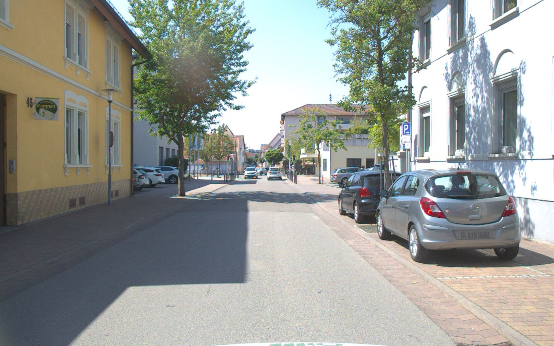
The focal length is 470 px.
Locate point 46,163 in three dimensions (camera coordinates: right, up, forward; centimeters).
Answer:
(-696, 20, 1376)

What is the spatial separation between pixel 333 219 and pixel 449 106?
16.1ft

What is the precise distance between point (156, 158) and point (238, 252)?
37.7 m

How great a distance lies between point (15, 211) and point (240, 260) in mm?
7255

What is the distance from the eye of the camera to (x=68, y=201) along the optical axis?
50.4 ft

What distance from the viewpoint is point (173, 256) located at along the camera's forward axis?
9.09 m

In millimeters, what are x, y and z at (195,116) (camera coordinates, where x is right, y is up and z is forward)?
(-4962, 2971, 26859)

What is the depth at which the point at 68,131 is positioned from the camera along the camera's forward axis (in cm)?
1596

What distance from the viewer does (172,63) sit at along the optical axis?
75.9ft

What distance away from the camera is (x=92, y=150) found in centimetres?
1789

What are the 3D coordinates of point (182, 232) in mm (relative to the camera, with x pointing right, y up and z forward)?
(-2616, -1573, 12330)

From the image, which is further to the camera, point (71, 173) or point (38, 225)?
point (71, 173)

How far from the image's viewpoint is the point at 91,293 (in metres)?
6.73

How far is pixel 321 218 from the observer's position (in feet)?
49.0

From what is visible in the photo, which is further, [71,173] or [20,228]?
[71,173]

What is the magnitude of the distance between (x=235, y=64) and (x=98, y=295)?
62.0ft

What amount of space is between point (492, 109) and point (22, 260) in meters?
11.2

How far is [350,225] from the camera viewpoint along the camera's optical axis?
1313 cm

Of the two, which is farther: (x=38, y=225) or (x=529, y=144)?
(x=38, y=225)

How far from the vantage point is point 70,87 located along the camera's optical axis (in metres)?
15.5

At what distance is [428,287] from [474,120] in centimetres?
711

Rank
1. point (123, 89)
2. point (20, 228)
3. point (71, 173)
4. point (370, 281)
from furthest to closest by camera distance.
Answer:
1. point (123, 89)
2. point (71, 173)
3. point (20, 228)
4. point (370, 281)

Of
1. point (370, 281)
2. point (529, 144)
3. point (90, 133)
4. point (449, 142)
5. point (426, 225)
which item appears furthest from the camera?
point (90, 133)
